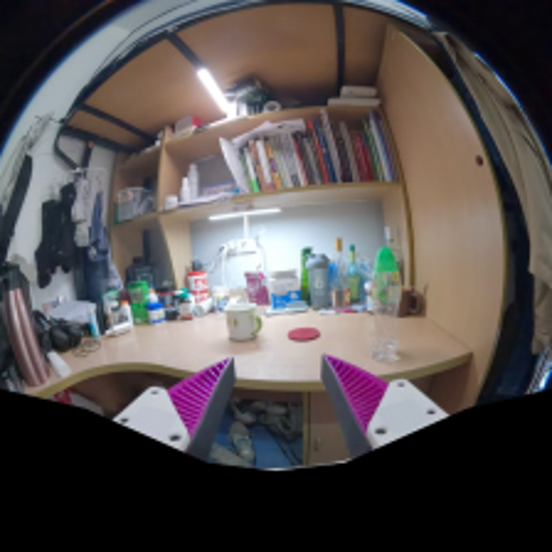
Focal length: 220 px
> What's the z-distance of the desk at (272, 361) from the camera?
Close to 17.8 inches.
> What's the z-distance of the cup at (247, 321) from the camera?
Close to 22.7 inches.
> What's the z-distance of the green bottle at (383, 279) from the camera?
Close to 14.5 inches.
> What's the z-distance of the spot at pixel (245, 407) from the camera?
Close to 46.8 inches.
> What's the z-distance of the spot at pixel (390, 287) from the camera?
Close to 14.3 inches.
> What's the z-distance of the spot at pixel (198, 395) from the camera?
Close to 3.6 inches.
